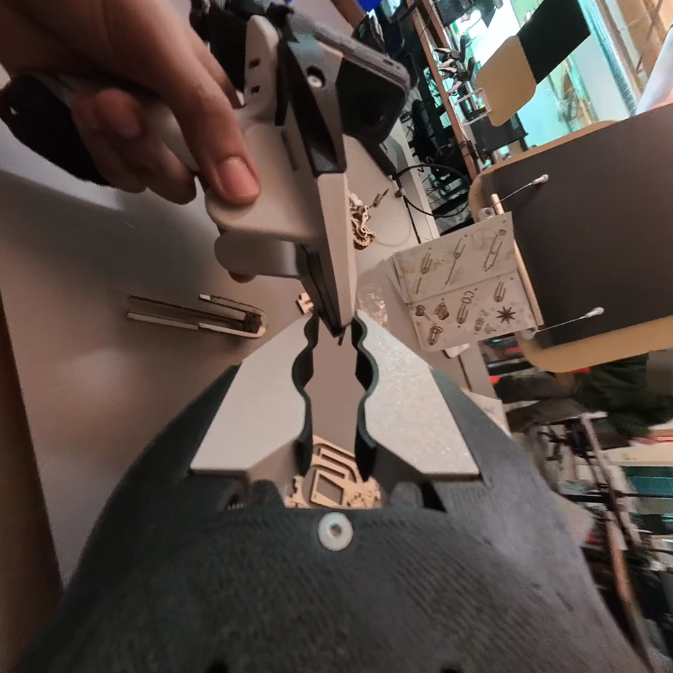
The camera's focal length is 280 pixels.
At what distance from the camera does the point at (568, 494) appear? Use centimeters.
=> 377.4 centimeters
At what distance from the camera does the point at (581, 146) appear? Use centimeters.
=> 41.6 centimeters
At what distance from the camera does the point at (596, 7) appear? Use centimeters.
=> 437.9 centimeters
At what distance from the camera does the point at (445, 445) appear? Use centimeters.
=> 6.9 centimeters
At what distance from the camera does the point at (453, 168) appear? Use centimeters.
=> 173.5 centimeters
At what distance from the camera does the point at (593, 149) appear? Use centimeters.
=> 41.2 centimeters
